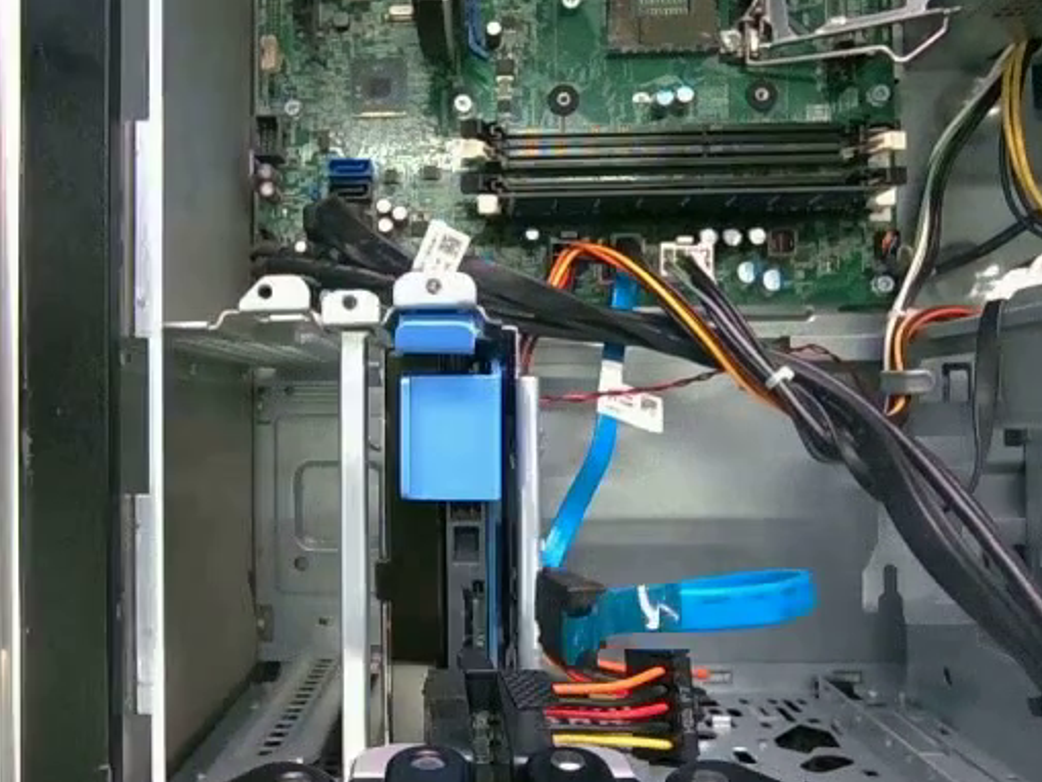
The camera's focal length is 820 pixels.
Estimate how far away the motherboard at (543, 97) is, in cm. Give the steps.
True span: about 24.6 cm
Edge pixels: (258, 93), (896, 103)
Span in pixels = sqrt((896 - 258)^2 + (103 - 93)^2) = 638 px
Depth = focal length * true span / span in pixels = 820 * 24.6 / 638 = 31.6 cm
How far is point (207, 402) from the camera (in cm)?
27.1
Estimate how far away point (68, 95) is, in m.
0.16
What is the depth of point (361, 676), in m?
0.18
